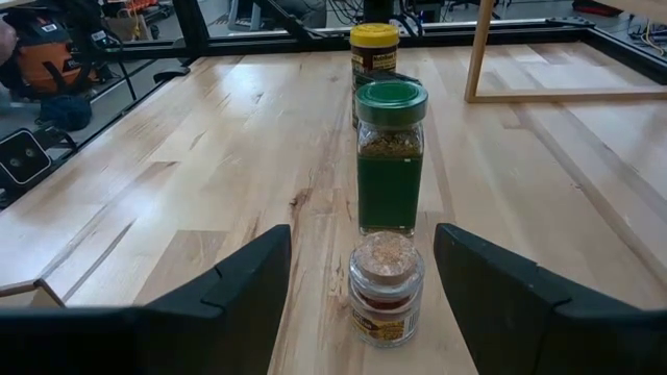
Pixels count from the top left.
**Question:** does the tiny jar @ [386, 286] fall within 20 cm of gripper tips
(yes/no)
**Answer:** yes

